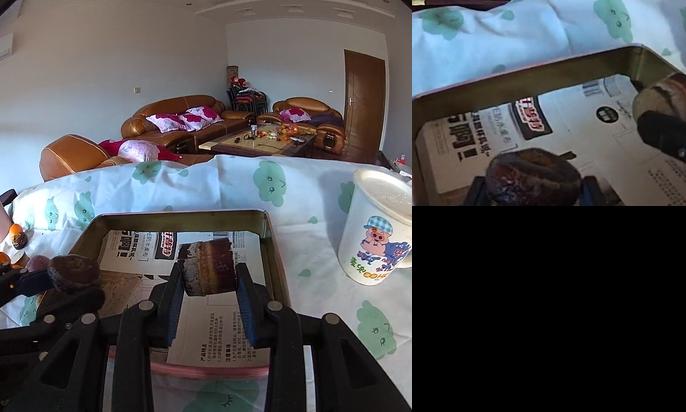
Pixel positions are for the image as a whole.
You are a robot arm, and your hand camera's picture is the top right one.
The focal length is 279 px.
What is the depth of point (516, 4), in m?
0.257
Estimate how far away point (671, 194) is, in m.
0.166
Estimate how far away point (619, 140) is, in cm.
20.4
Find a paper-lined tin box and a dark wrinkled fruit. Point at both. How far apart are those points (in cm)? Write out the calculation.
Paper-lined tin box: pixel (497, 86), depth ≈ 19.8 cm
Dark wrinkled fruit: pixel (533, 182), depth ≈ 9.4 cm
Difference across the image ≈ 5.0 cm
Depth difference = 19.8 − 9.4 = 10.4 cm
Distance = √(difference across the image² + depth difference²) = √(5.0² + 10.4²) = 11.5 cm
